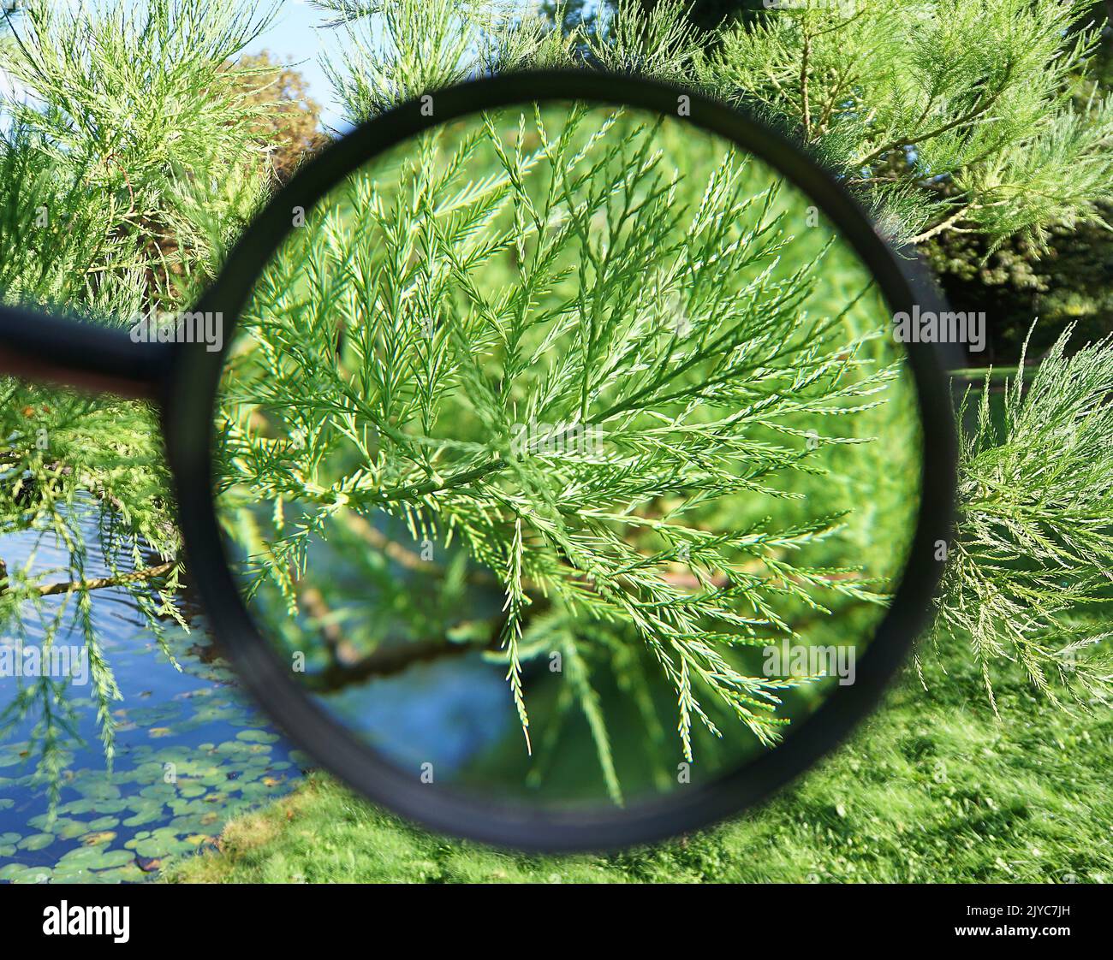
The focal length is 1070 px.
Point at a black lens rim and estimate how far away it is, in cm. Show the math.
Position in the image: (323, 726)
Edges: (189, 543), (952, 415)
Span in pixels = √((952 - 189)² + (543 - 415)²) = 774 px
Real span ≈ 8.2 cm
Distance from the camera = focal length × real span / span in pixels = 1070 × 8.2 / 774 = 11.3 cm
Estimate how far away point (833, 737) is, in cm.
11.8
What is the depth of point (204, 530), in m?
0.111
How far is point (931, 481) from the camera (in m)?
0.114
